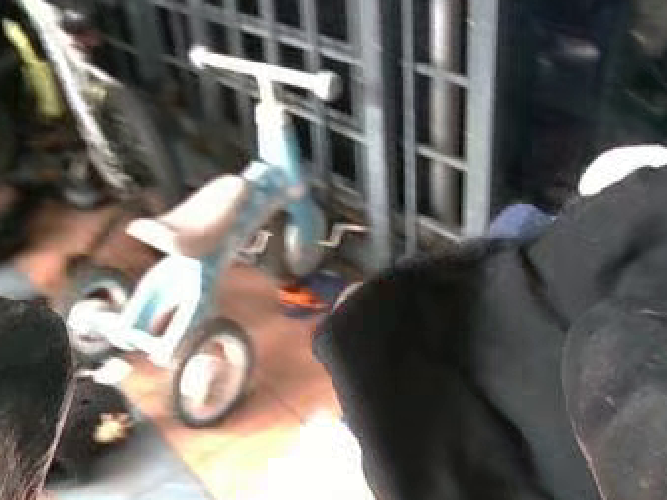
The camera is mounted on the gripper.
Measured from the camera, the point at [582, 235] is 12.1 in away.
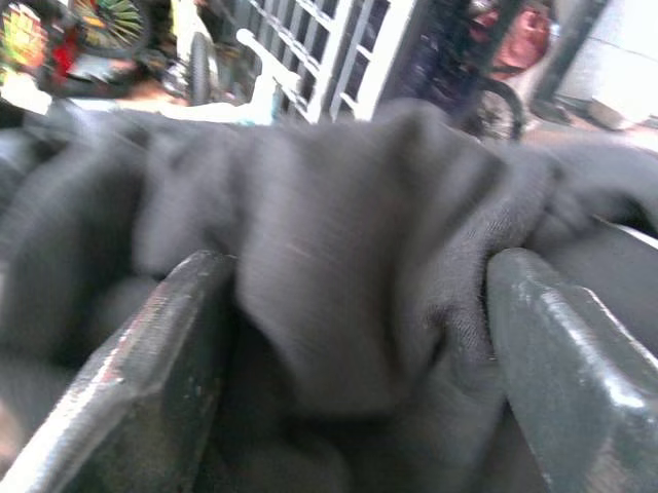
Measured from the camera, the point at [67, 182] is 3.9 in away.
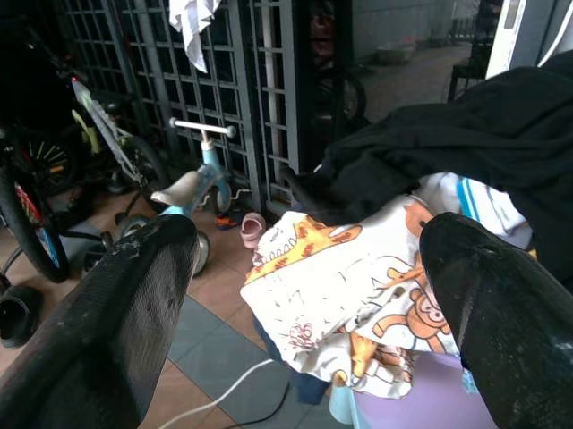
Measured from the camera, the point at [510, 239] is 15.1 in away.
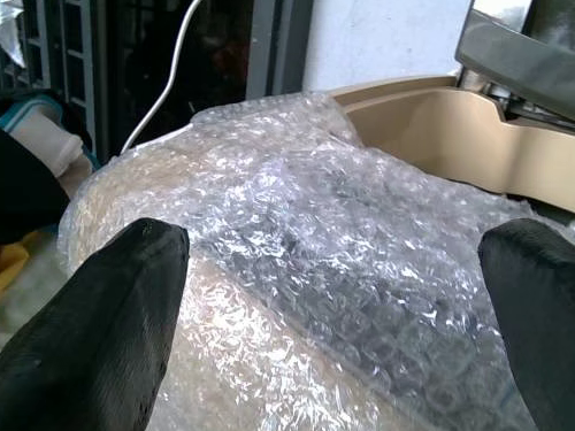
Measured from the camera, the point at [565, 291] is 2.8 in away.
